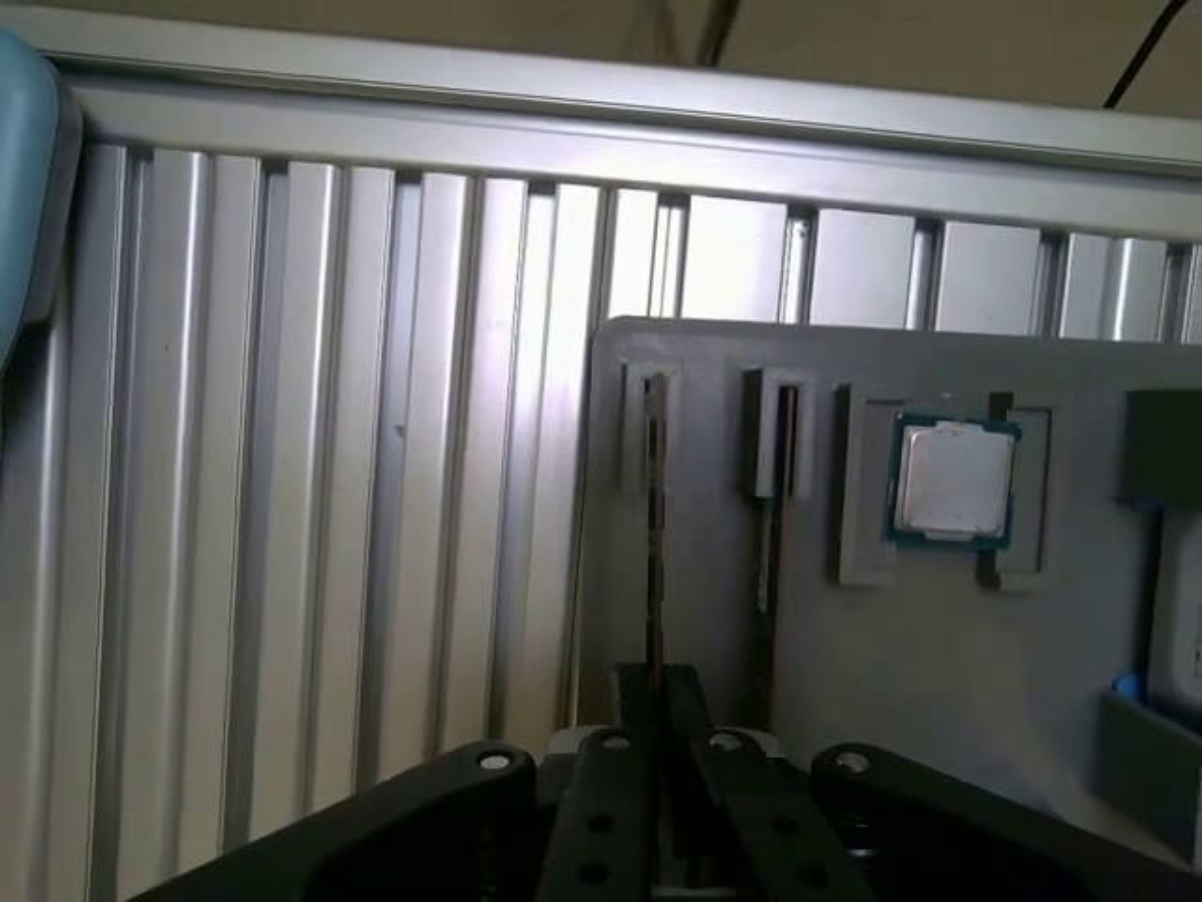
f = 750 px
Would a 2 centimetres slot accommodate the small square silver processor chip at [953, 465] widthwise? no
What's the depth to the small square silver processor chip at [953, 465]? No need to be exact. 21 centimetres
